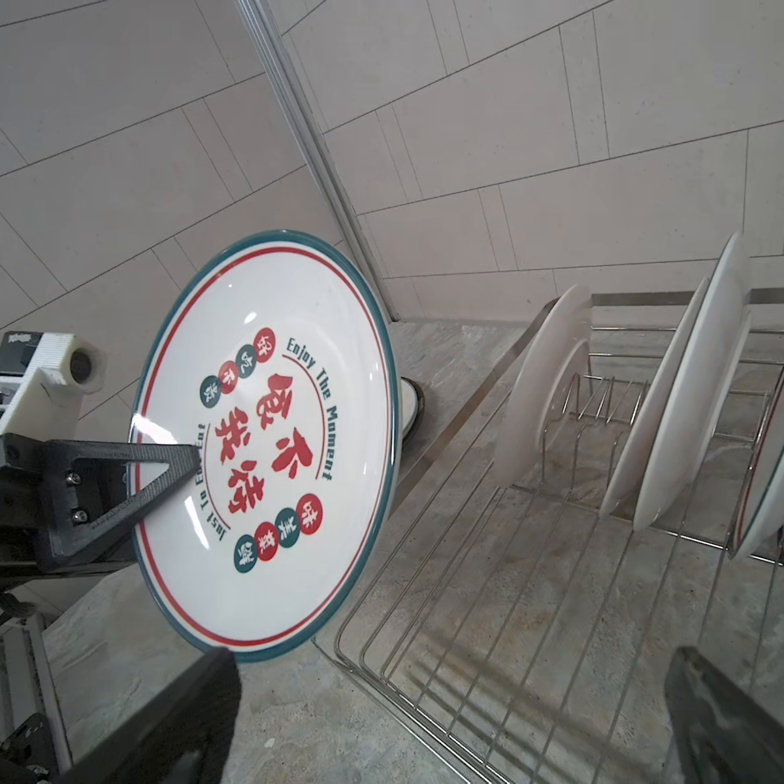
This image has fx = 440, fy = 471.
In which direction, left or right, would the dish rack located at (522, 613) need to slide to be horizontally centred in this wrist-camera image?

left

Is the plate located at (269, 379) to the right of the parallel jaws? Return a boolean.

false

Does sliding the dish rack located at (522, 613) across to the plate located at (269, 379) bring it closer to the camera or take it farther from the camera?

closer

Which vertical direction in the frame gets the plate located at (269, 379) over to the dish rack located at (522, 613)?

down

